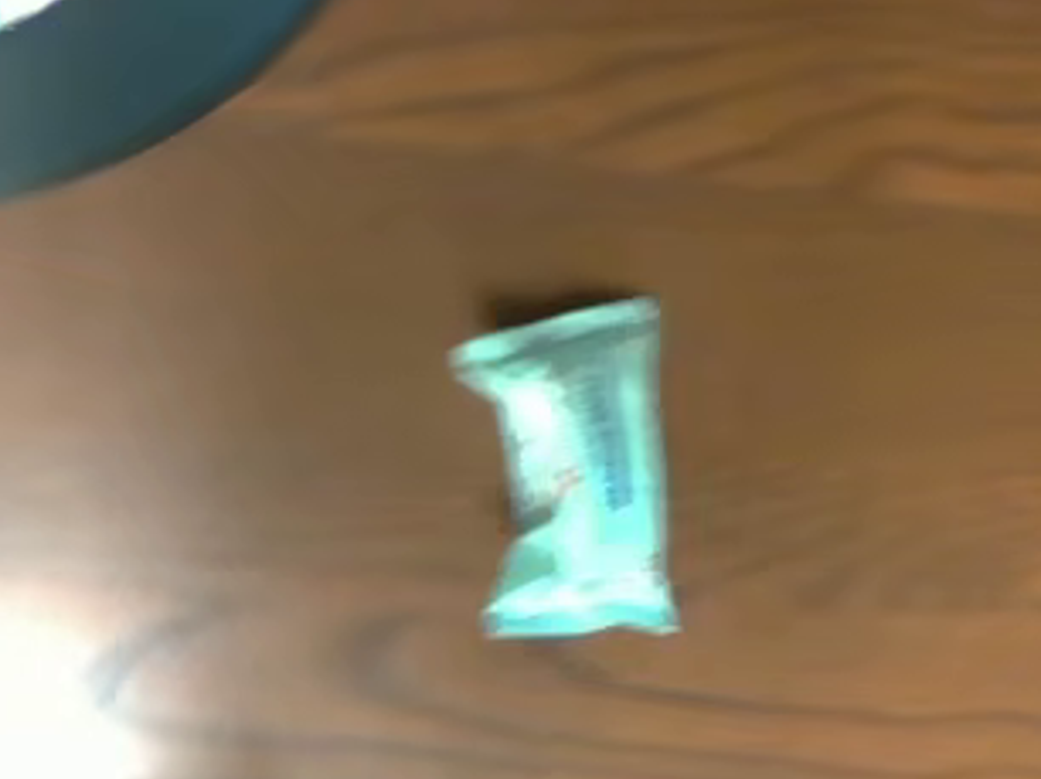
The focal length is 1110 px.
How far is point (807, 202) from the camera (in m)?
0.460
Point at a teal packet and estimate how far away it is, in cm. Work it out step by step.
Position in the image: (563, 372)
Edges: (555, 318), (572, 634)
Size in the image = sqrt((572 - 555)**2 + (634 - 318)**2) = 316 px
Real size ~ 11.8 cm
Depth = focal length * real size / size in the image = 1110 * 11.8 / 316 = 41.4 cm
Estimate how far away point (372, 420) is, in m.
0.422
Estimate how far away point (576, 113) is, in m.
0.430
